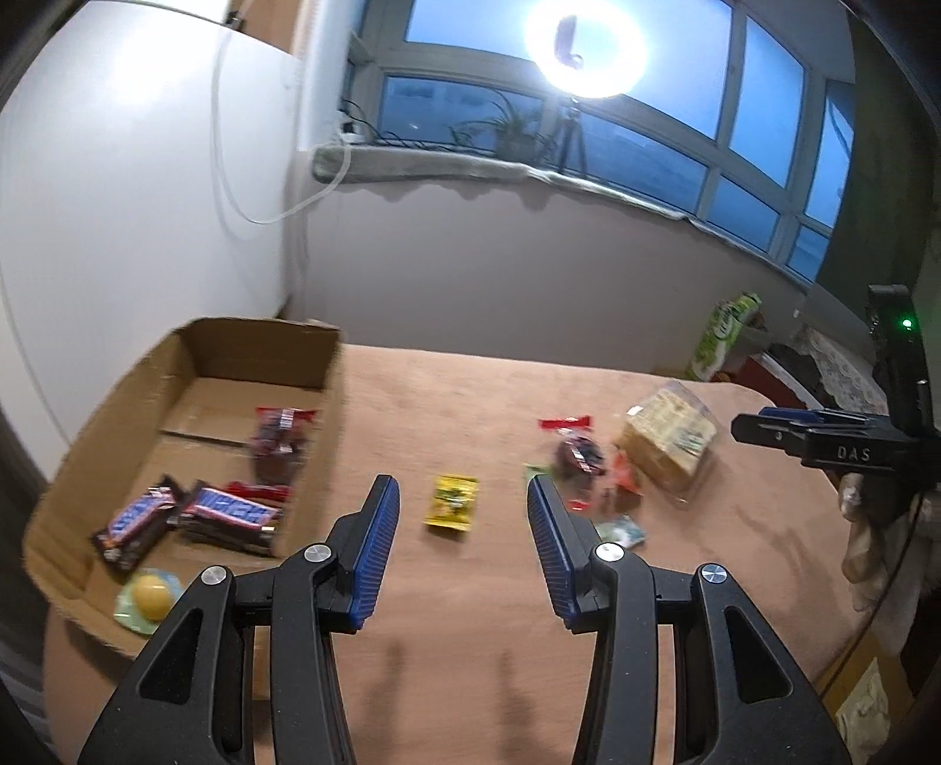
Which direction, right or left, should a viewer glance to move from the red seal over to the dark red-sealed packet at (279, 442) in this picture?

left

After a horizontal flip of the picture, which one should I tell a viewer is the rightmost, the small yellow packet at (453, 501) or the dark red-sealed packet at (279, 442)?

the dark red-sealed packet

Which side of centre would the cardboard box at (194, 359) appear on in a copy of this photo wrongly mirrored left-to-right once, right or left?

right

